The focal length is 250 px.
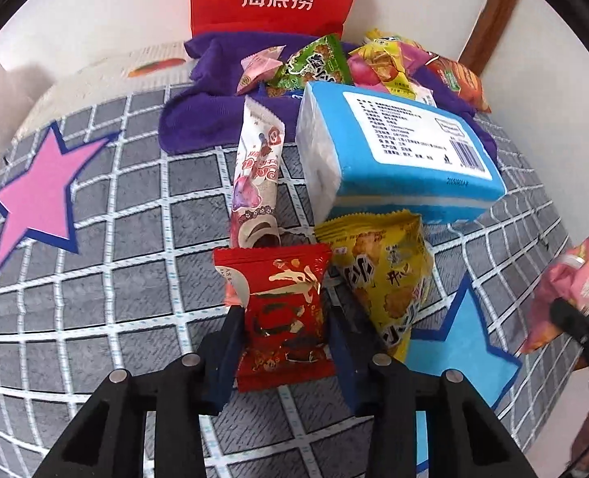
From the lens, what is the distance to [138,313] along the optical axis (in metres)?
0.112

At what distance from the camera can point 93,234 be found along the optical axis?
0.127 meters

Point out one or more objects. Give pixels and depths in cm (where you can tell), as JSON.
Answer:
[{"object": "red snack packet", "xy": [278, 280], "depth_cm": 10.7}, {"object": "yellow packet", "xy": [387, 280], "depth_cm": 10.7}, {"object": "purple cloth", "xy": [200, 116], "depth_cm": 15.3}, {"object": "long white-pink packet", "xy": [257, 178], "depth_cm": 12.7}, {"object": "pink bag", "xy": [570, 288]}, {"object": "blue tissue pack", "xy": [391, 148], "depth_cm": 12.3}]

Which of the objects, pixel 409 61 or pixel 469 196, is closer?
pixel 469 196

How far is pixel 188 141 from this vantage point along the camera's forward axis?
0.538ft

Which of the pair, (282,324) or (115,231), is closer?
(282,324)

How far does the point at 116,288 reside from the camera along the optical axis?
0.115m

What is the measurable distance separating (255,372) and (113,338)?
0.081 m

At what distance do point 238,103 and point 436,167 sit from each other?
0.136 metres

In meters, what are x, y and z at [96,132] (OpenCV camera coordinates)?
(-0.187, -0.105, 0.166)

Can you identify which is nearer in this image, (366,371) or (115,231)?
(366,371)

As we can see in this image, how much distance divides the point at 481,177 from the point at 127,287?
0.789ft

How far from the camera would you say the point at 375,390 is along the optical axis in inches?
2.57

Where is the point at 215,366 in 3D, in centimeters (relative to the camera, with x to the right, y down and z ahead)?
(-2.6, 4.2, 7.2)

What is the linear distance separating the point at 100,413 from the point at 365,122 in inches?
6.94

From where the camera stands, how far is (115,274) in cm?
11.8

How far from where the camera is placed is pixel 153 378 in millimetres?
67

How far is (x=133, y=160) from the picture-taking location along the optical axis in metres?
0.159
